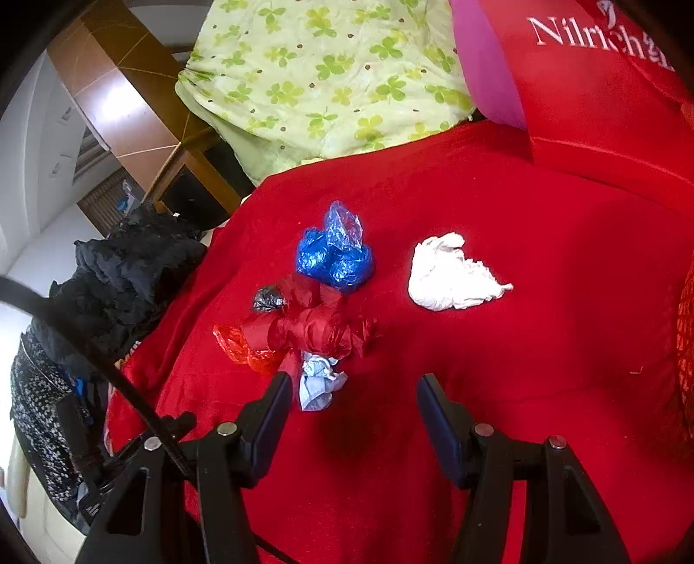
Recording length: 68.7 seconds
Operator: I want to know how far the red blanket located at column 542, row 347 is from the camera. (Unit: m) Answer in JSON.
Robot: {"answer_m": 0.144}
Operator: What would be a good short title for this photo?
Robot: Gripper Over Crumpled Items
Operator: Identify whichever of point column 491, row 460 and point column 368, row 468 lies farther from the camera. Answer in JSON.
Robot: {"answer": "point column 368, row 468"}
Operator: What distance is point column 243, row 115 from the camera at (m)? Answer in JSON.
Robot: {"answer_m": 0.712}
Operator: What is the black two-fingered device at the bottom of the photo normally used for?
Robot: It is used for grasping and picking up objects.
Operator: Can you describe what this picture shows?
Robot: A two-fingered black gripper reaches over a red cloth scattered with crumpled bags and bits of fabric, with a patterned cloth and dark clothes piled around it.
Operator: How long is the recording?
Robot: The recording is 68.7 seconds long.
